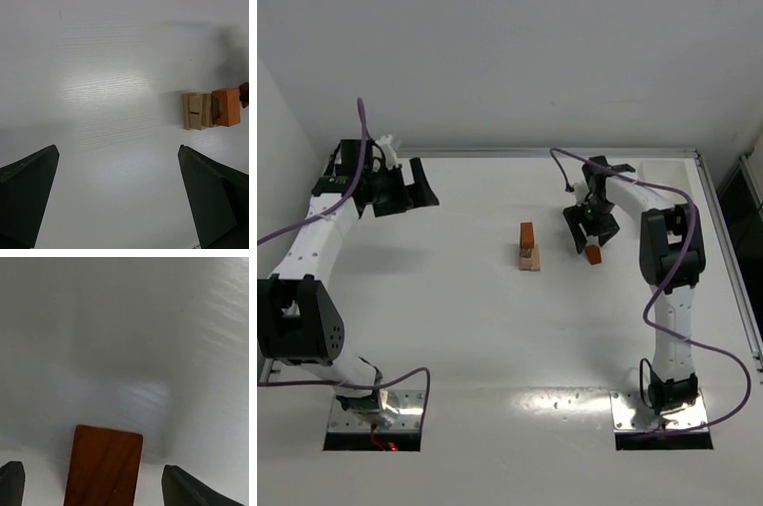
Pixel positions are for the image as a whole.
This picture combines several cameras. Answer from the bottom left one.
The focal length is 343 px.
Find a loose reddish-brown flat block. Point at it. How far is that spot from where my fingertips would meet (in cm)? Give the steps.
Where the fingertips would meet: pixel (90, 471), depth: about 14.9 cm
Loose reddish-brown flat block: pixel (103, 477), depth: about 14.5 cm
Forward = object depth - fingertip depth = 14.5 - 14.9 = -0.4 cm
Right of the fingertips: about 0.6 cm
Down from the fingertips: about 0.2 cm
Distance = sqrt(forward^2 + right^2 + down^2) = sqrt((-0.4)^2 + 0.6^2 + 0.2^2) = 0.7 cm
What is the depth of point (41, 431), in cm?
15.2
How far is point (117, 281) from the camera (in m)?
0.11
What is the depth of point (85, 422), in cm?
14.6
